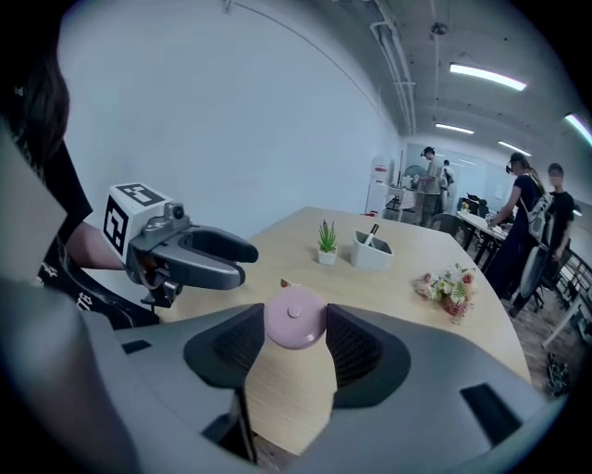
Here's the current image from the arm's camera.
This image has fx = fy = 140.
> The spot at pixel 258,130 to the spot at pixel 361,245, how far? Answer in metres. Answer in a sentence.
Taking depth into account, the spot at pixel 258,130 and the spot at pixel 361,245 are 0.772 m apart.
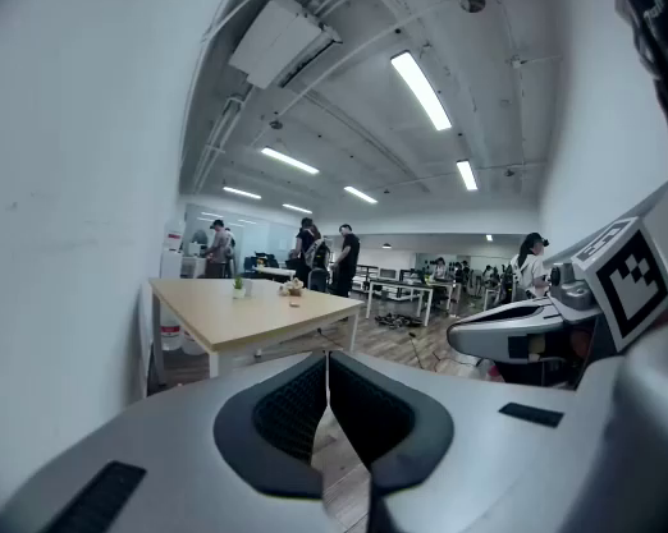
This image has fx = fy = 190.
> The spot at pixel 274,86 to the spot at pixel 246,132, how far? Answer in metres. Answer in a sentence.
Taking depth into account, the spot at pixel 274,86 and the spot at pixel 246,132 are 1.532 m apart.
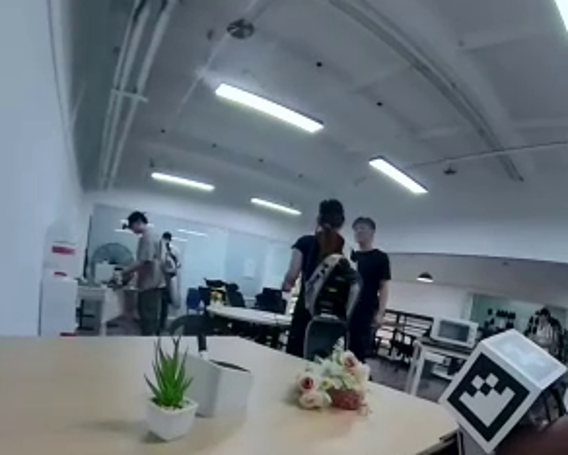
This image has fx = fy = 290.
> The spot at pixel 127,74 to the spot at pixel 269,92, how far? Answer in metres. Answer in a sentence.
Taking depth into account, the spot at pixel 127,74 and the spot at pixel 269,92 are 2.007 m apart.
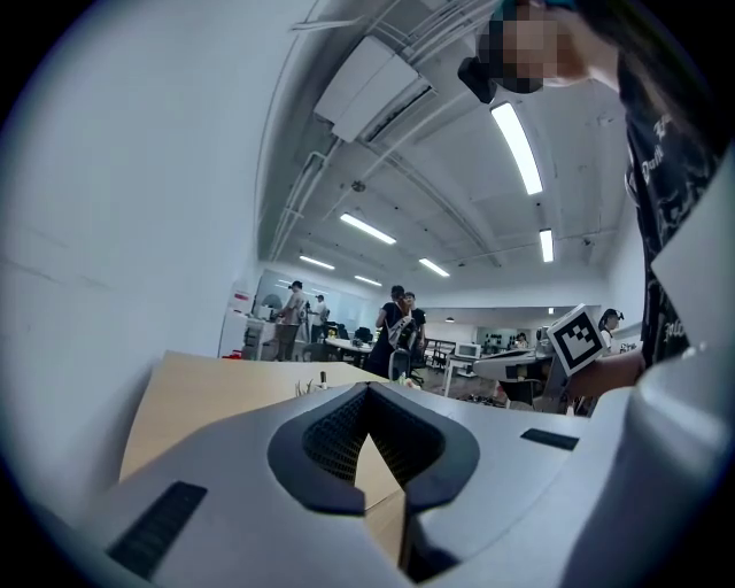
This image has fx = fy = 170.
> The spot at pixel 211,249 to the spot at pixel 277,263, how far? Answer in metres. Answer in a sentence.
Taking depth into account, the spot at pixel 211,249 and the spot at pixel 277,263 are 4.175 m apart.
